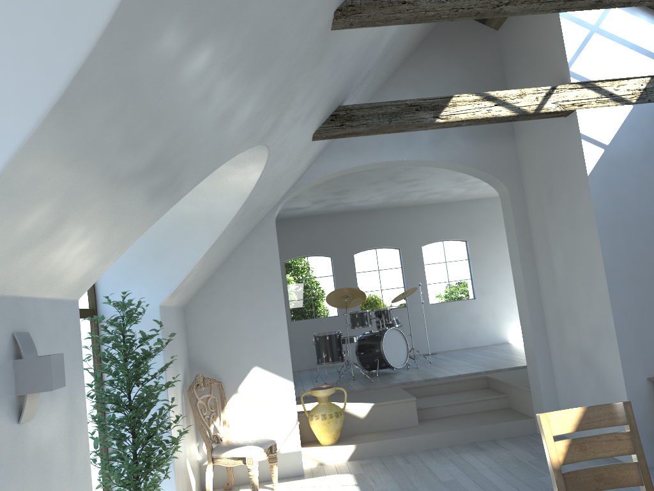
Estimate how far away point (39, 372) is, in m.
2.046
